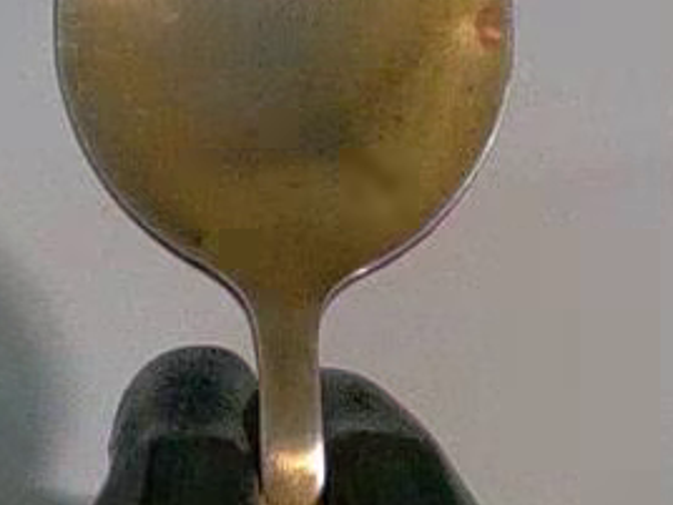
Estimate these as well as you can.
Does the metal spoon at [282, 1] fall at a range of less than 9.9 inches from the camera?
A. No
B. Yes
B
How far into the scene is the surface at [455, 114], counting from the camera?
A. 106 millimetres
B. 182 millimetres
A
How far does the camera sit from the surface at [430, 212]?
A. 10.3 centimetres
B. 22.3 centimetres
A
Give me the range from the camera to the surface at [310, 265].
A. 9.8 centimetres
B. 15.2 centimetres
A
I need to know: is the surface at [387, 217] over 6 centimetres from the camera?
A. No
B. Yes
B
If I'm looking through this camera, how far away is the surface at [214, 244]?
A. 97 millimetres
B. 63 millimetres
A
